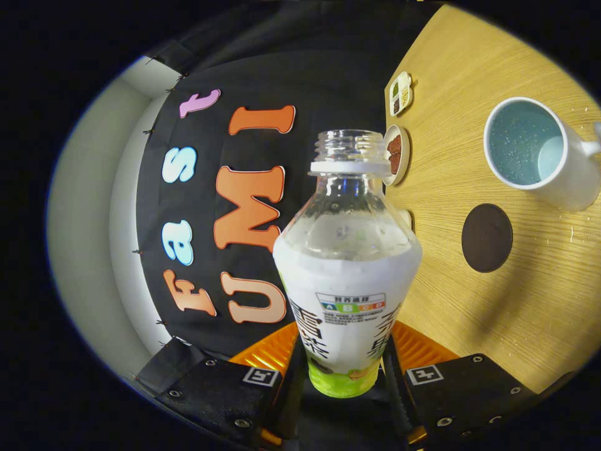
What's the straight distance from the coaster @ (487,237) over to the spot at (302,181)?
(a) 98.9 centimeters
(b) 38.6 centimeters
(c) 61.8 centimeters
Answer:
(c) 61.8 centimeters
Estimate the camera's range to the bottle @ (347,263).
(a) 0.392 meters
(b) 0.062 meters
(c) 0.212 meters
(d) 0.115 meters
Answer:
(b) 0.062 meters
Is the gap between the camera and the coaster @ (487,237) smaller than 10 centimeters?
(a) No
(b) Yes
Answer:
(a) No
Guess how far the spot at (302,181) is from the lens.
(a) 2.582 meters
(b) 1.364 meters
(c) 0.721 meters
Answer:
(c) 0.721 meters
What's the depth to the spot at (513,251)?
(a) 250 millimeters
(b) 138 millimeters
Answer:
(b) 138 millimeters
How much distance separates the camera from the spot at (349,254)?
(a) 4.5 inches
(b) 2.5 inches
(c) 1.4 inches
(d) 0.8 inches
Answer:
(b) 2.5 inches
